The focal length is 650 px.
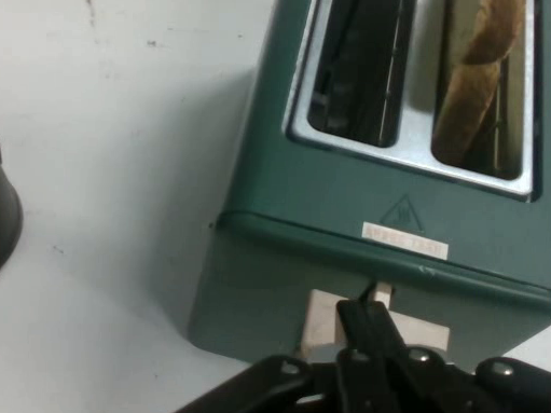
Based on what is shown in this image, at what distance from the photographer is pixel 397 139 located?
9.80 inches

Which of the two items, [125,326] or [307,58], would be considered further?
[125,326]

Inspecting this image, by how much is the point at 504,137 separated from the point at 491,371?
0.151 metres

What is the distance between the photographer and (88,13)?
0.473m

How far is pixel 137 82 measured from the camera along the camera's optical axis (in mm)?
450

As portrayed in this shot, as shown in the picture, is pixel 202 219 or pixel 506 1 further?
pixel 202 219

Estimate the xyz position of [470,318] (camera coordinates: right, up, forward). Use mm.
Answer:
(72, -42, 245)

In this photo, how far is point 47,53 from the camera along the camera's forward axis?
44.9cm

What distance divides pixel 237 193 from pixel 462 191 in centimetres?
8.2

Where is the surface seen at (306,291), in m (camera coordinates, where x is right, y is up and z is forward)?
(0.012, -0.033, 0.252)

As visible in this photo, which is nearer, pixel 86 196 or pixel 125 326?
pixel 125 326

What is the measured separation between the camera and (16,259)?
37.1 cm

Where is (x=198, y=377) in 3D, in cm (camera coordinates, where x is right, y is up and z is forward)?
(-4.2, -9.4, 35.6)

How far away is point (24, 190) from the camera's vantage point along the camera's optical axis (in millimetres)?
394

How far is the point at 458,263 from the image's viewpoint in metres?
0.228

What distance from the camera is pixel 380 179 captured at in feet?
0.783

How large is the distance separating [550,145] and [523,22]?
0.064 meters

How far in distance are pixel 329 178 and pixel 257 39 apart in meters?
0.281

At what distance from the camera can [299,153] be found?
0.239 metres

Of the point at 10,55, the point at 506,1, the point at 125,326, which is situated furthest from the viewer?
the point at 10,55

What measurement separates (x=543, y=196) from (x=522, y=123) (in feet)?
0.109

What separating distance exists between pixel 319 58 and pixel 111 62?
0.776ft

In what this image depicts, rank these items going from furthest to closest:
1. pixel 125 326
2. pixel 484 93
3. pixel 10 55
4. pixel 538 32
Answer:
1. pixel 10 55
2. pixel 125 326
3. pixel 538 32
4. pixel 484 93
